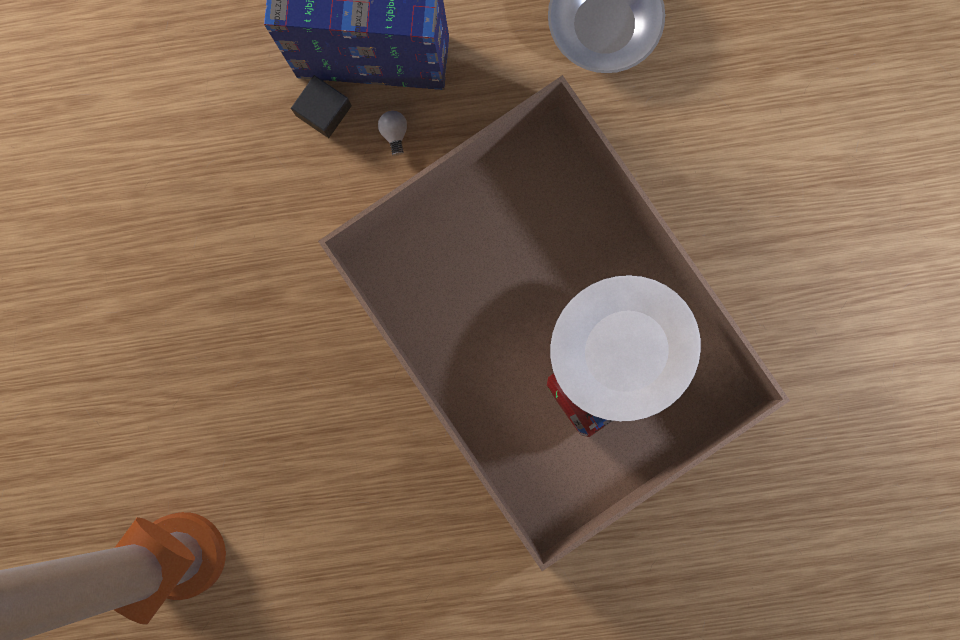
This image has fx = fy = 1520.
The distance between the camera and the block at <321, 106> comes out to 5.3 ft.
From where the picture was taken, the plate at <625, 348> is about 5.1 ft away.
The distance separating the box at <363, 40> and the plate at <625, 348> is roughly 1.3 ft.
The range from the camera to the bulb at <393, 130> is 5.4 ft.
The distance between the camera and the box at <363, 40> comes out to 4.8 ft.
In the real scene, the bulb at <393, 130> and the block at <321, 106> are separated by 0.3 ft, point to point.
